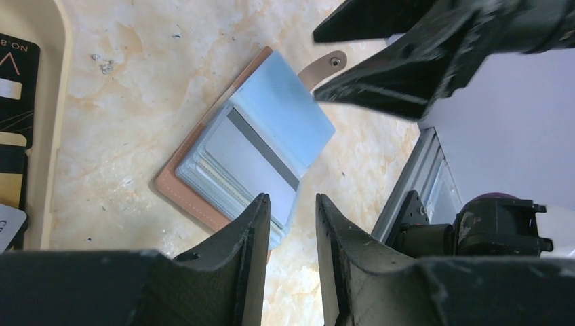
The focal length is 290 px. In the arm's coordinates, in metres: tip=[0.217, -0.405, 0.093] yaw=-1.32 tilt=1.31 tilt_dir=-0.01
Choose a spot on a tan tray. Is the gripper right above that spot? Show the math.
Tan tray: pixel (57, 136)
Spot straight below the gripper: (215, 216)
Offset right in the picture ≈ -0.094 m
Offset up in the picture ≈ 0.027 m
Picture right, in the arm's axes = (cos(yaw), sin(yaw)) = (cos(-1.32), sin(-1.32)) = (0.248, -0.969)
Picture up, in the arm's axes = (-sin(yaw), cos(yaw)) = (0.969, 0.248)
Move = offset right × picture right + offset up × picture up = -0.094 × (0.248, -0.969) + 0.027 × (0.969, 0.248) = (0.003, 0.098) m
Goal = tip + move = (0.217, -0.405) + (0.003, 0.098) = (0.220, -0.307) m
Length of the move = √(0.003² + 0.098²) = 0.098 m
Lined up (within 0.02 m)? 0.098 ≥ 0.02, so no
